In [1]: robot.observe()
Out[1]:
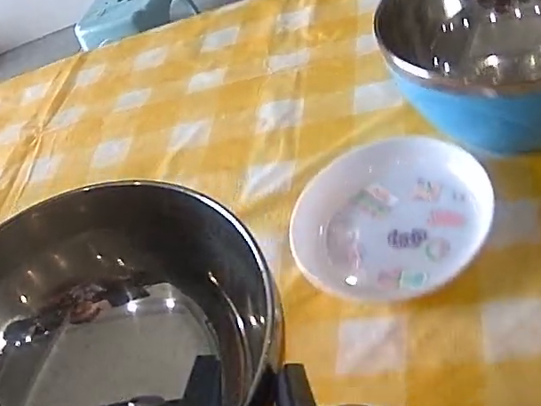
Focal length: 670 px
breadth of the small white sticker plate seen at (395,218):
0.10 m
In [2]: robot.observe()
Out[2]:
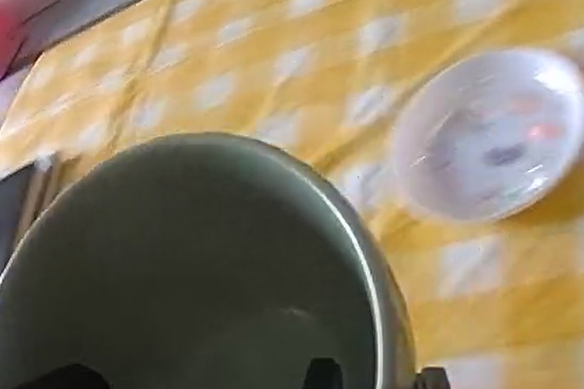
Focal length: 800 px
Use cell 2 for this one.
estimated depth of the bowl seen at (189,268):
0.16 m
